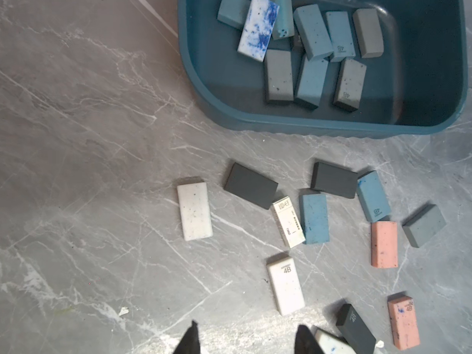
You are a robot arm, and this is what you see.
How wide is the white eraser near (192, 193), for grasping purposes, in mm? 23 mm
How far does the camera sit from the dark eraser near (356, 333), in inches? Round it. 10 in
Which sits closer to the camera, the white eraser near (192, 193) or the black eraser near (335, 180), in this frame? The white eraser
